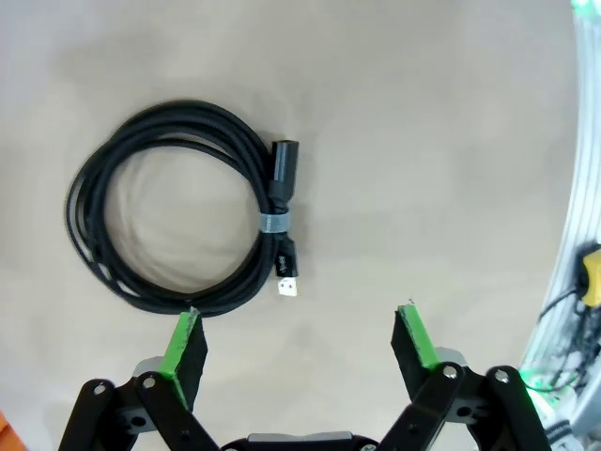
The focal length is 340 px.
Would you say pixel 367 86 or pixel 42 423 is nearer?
pixel 367 86

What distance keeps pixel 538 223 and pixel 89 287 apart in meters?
0.35

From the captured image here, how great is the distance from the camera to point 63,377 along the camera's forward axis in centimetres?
23.6

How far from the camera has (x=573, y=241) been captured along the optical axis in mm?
420

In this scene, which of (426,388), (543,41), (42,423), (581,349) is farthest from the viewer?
(581,349)

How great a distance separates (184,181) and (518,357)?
34.1 cm

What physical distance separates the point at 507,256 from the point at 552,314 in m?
0.38

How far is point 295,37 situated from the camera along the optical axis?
0.568 feet

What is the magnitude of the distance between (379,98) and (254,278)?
0.13 metres

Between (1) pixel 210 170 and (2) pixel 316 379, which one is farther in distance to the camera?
(2) pixel 316 379

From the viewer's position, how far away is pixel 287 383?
0.25 metres

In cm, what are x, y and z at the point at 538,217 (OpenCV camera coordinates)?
(19.2, -1.1, 22.7)

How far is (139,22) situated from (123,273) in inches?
6.16

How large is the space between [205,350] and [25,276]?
0.610ft

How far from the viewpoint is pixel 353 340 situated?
24.4cm

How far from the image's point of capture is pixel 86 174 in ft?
0.57

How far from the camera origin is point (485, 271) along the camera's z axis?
0.24 m

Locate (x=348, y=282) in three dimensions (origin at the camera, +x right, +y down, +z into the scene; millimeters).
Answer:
(33, 35, 226)

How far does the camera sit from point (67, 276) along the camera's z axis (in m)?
0.20

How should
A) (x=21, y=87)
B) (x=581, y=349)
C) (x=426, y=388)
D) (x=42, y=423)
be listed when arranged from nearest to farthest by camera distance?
1. (x=426, y=388)
2. (x=21, y=87)
3. (x=42, y=423)
4. (x=581, y=349)

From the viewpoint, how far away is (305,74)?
18.1cm

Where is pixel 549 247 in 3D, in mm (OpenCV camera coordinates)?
(216, 14, 239)

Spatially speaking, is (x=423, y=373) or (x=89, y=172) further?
(x=89, y=172)
